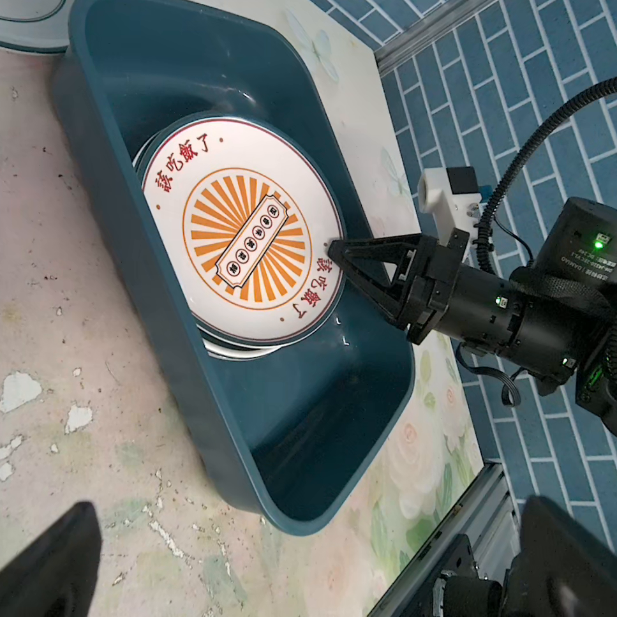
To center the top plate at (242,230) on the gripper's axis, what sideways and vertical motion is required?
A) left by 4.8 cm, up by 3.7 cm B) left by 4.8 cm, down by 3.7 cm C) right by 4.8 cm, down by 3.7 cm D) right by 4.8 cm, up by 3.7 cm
B)
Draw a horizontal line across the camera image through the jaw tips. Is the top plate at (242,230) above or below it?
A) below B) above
B)
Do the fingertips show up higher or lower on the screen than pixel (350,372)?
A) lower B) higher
A)
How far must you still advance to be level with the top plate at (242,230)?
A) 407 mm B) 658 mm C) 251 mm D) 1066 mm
C)
